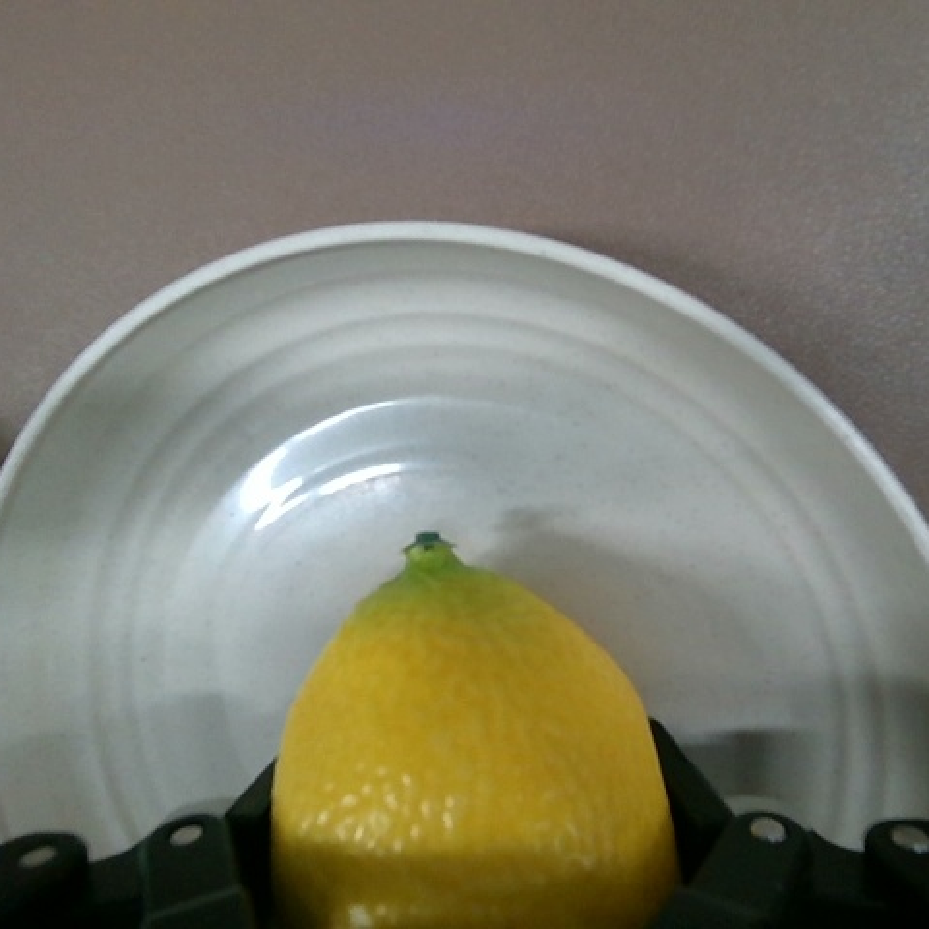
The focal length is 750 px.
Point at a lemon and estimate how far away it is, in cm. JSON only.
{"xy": [467, 782], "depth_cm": 9.6}
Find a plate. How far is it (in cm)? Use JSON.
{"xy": [337, 391], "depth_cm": 14.8}
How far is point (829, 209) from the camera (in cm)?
13.1
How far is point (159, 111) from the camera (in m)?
0.157
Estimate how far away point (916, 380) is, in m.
0.132
